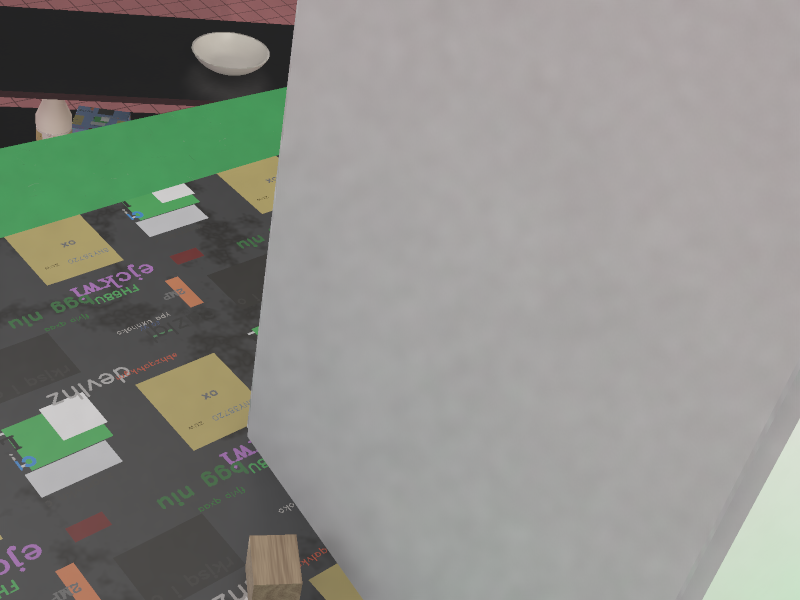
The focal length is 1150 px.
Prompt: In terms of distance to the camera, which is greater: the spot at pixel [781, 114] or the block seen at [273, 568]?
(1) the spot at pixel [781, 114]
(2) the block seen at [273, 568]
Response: (2)

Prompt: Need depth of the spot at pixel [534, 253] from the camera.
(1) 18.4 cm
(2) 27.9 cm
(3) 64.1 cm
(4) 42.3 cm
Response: (4)

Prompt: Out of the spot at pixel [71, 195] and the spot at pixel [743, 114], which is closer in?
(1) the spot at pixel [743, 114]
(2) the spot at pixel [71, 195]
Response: (1)

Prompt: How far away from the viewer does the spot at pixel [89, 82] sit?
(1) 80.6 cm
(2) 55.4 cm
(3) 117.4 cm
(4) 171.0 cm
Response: (4)

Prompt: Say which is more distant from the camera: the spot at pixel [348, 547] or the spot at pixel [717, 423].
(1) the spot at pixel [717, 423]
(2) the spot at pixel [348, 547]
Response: (2)

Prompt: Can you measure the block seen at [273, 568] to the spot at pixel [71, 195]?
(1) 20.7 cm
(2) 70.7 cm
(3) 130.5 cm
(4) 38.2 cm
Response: (4)

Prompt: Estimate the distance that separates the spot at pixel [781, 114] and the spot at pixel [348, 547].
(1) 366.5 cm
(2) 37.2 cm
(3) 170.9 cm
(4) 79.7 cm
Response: (2)

